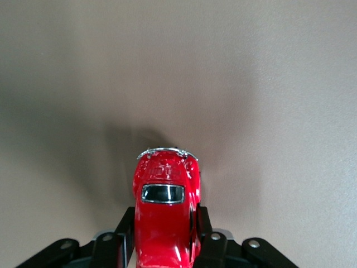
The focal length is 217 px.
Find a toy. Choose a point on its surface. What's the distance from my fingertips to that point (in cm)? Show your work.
Where the fingertips would meet: pixel (166, 218), depth ≈ 16.4 cm
Toy: pixel (164, 190), depth ≈ 12.3 cm
Forward = object depth - fingertip depth = 12.3 - 16.4 = -4.1 cm
Right of the fingertips ≈ 0.2 cm
Down from the fingertips ≈ -3.2 cm
Total distance = sqrt(forward^2 + right^2 + down^2) = sqrt((-4.1)^2 + 0.2^2 + (-3.2)^2) = 5.2 cm
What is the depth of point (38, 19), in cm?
14.8
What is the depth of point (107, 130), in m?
0.160
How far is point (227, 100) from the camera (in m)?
0.141
